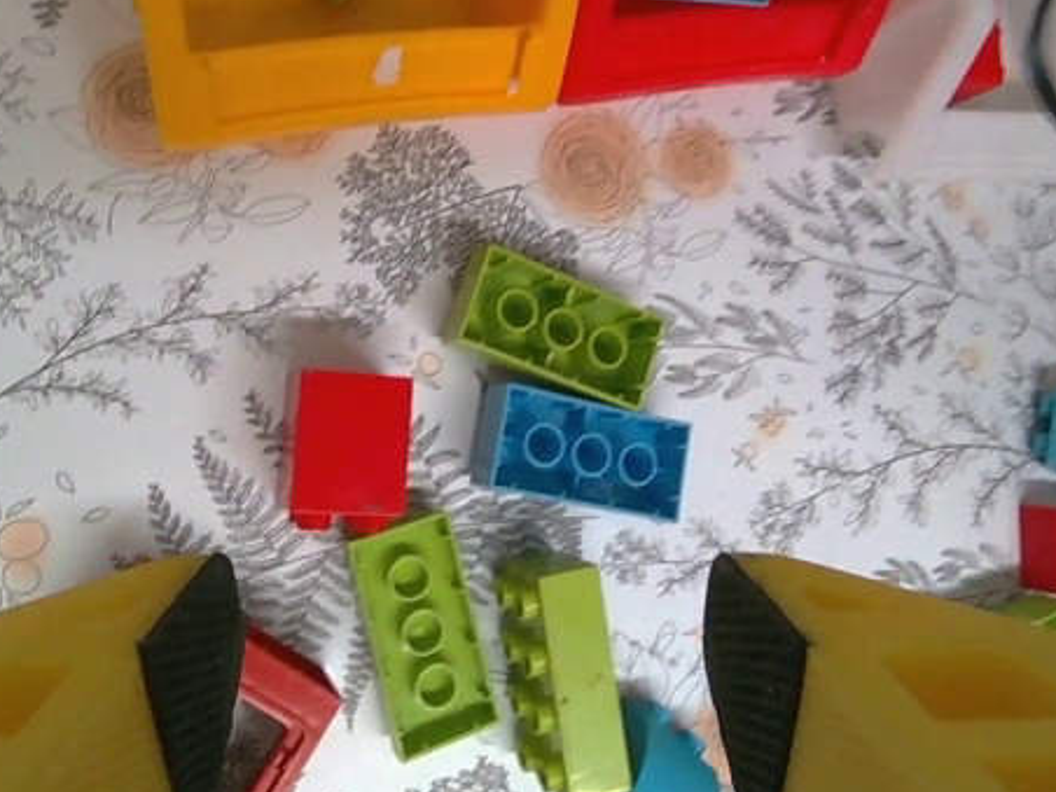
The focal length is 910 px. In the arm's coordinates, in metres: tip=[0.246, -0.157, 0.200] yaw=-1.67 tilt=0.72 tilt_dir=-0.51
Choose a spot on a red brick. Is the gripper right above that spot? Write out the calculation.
Red brick: pixel (351, 449)
Spot straight below the gripper: (263, 500)
Gap right in the image ≈ 0.020 m
Gap up in the image ≈ 0.014 m
Image right, in the arm's axes = (cos(yaw), sin(yaw)) = (cos(-1.67), sin(-1.67)) = (-0.099, -0.995)
Image up, in the arm's axes = (-sin(yaw), cos(yaw)) = (0.995, -0.099)
Move = gap right · image right + gap up · image up = 0.020 · (-0.099, -0.995) + 0.014 · (0.995, -0.099) = (0.012, -0.021) m
New position = tip + move = (0.246, -0.157) + (0.012, -0.021) = (0.258, -0.178) m
Distance to move = √(0.012² + (-0.021)²) = 0.024 m
Lined up (within 0.02 m)? 0.024 ≥ 0.02, so no
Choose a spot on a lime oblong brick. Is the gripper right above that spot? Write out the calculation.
Lime oblong brick: pixel (554, 328)
Spot straight below the gripper: (263, 500)
Gap right in the image ≈ 0.087 m
Gap up in the image ≈ 0.051 m
Image right, in the arm's axes = (cos(yaw), sin(yaw)) = (cos(-1.67), sin(-1.67)) = (-0.099, -0.995)
Image up, in the arm's axes = (-sin(yaw), cos(yaw)) = (0.995, -0.099)
Move = gap right · image right + gap up · image up = 0.087 · (-0.099, -0.995) + 0.051 · (0.995, -0.099) = (0.042, -0.092) m
New position = tip + move = (0.246, -0.157) + (0.042, -0.092) = (0.288, -0.249) m
Distance to move = √(0.042² + (-0.092)²) = 0.101 m
Lined up (within 0.02 m)? 0.101 ≥ 0.02, so no
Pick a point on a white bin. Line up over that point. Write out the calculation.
White bin: pixel (942, 99)
Spot straight below the gripper: (263, 500)
Gap right in the image ≈ 0.211 m
Gap up in the image ≈ 0.124 m
Image right, in the arm's axes = (cos(yaw), sin(yaw)) = (cos(-1.67), sin(-1.67)) = (-0.099, -0.995)
Image up, in the arm's axes = (-sin(yaw), cos(yaw)) = (0.995, -0.099)
Move = gap right · image right + gap up · image up = 0.211 · (-0.099, -0.995) + 0.124 · (0.995, -0.099) = (0.102, -0.222) m
New position = tip + move = (0.246, -0.157) + (0.102, -0.222) = (0.348, -0.379) m
Distance to move = √(0.102² + (-0.222)²) = 0.244 m
Already lined up (within 0.02 m)? 0.244 ≥ 0.02, so no
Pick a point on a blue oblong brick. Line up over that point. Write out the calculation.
Blue oblong brick: pixel (580, 449)
Spot straight below the gripper: (263, 500)
Gap right in the image ≈ 0.094 m
Gap up in the image ≈ 0.013 m
Image right, in the arm's axes = (cos(yaw), sin(yaw)) = (cos(-1.67), sin(-1.67)) = (-0.099, -0.995)
Image up, in the arm's axes = (-sin(yaw), cos(yaw)) = (0.995, -0.099)
Move = gap right · image right + gap up · image up = 0.094 · (-0.099, -0.995) + 0.013 · (0.995, -0.099) = (0.004, -0.095) m
New position = tip + move = (0.246, -0.157) + (0.004, -0.095) = (0.250, -0.252) m
Distance to move = √(0.004² + (-0.095)²) = 0.095 m
Already lined up (within 0.02 m)? 0.095 ≥ 0.02, so no
